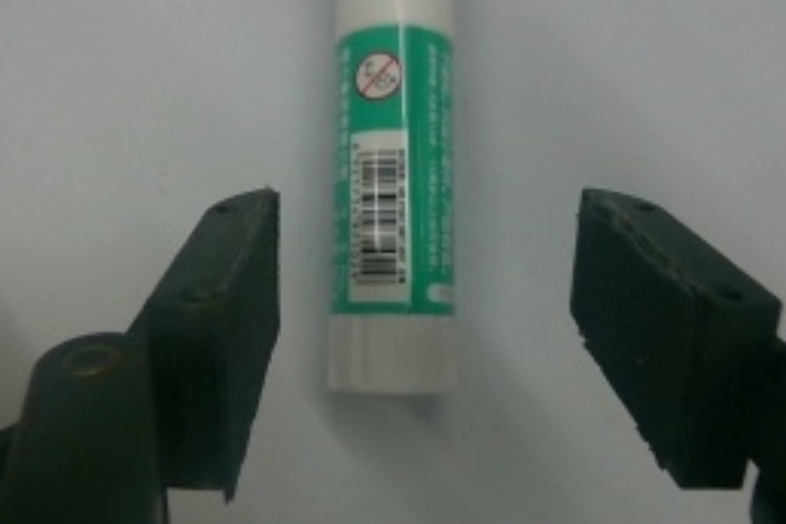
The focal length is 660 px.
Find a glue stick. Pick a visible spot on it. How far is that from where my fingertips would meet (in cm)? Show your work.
Where the fingertips would meet: pixel (419, 238), depth ≈ 11.2 cm
Glue stick: pixel (394, 357), depth ≈ 11.8 cm
Forward = object depth - fingertip depth = 11.8 - 11.2 = 0.6 cm
Right of the fingertips ≈ -0.4 cm
Down from the fingertips ≈ 2.2 cm
Total distance = √(forward² + right² + down²) = √(0.6² + (-0.4)² + 2.2²) = 2.3 cm
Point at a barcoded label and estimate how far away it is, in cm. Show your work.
Pixel: (379, 178)
Edges: (379, 132), (379, 300)
Apparent span = 300 - 132 = 168 px
Actual span ≈ 3.1 cm
Distance = focal length × actual span / apparent span = 660 × 3.1 / 168 = 12.2 cm
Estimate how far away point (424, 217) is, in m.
0.123
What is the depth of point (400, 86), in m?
0.126
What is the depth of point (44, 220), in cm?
14.4
